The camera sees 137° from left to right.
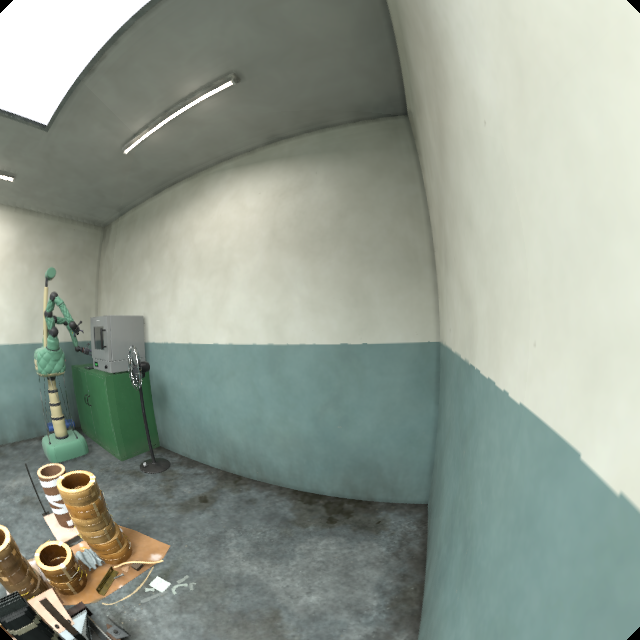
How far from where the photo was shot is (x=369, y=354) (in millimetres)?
1668

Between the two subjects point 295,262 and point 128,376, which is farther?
point 128,376

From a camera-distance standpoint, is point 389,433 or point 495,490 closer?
point 495,490

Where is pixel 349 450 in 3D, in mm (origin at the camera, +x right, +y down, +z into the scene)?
(206, 909, 1703)

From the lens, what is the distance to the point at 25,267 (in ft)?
5.911

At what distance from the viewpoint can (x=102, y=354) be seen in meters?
2.047

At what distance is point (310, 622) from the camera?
0.627m

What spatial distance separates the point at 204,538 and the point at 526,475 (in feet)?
5.885

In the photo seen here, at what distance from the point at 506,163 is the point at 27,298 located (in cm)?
420.8

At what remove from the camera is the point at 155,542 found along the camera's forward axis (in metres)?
1.016

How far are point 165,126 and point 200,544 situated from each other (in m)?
2.938

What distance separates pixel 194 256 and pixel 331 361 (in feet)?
5.063

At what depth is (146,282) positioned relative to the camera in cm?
245.6

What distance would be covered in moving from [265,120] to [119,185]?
1.818 m

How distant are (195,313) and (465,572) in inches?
94.59

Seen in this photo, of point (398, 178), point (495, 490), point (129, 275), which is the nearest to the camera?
point (495, 490)

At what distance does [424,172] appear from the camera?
1390 millimetres

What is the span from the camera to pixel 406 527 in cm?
128.6

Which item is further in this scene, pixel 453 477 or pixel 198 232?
pixel 198 232

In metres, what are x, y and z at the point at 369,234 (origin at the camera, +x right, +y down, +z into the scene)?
(0.324, -0.559, 1.668)

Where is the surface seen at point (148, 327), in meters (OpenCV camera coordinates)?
(-1.819, 0.080, 2.432)

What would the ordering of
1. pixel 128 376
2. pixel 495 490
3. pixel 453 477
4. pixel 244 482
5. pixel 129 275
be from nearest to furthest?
pixel 495 490, pixel 453 477, pixel 244 482, pixel 128 376, pixel 129 275

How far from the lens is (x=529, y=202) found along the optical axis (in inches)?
9.56
